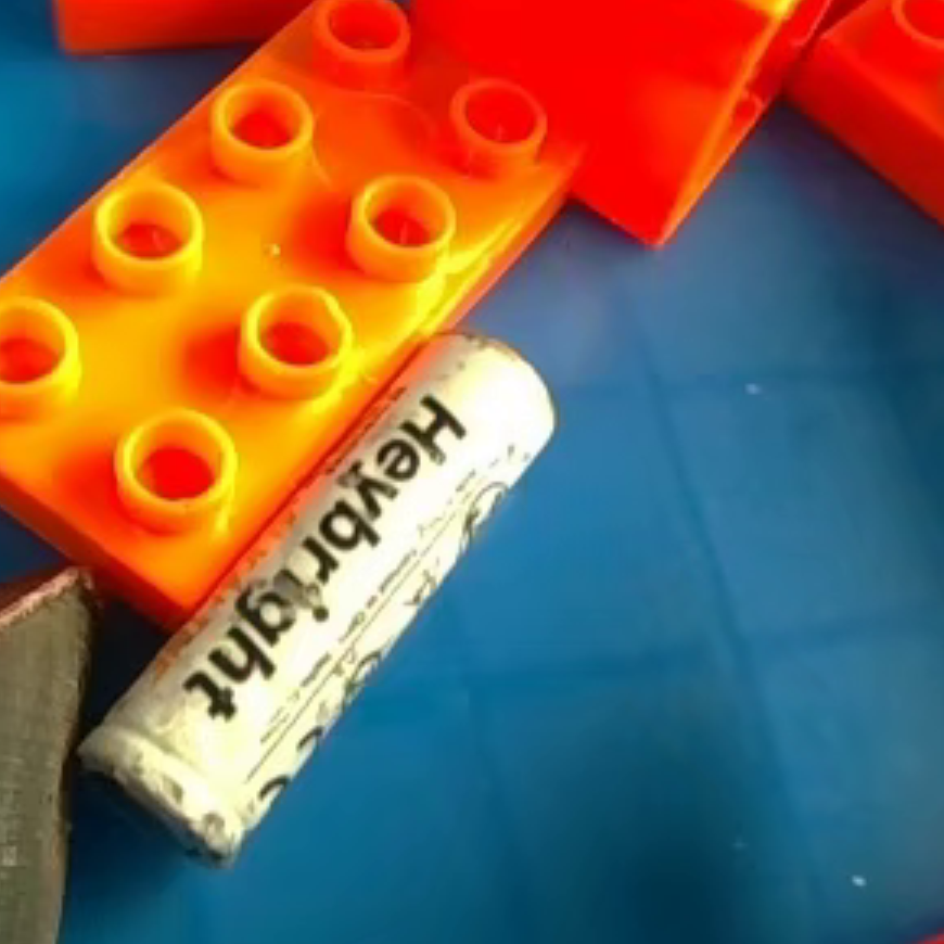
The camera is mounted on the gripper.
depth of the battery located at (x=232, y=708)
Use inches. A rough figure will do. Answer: Close to 4 inches.
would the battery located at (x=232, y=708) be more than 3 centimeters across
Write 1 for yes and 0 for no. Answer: 0
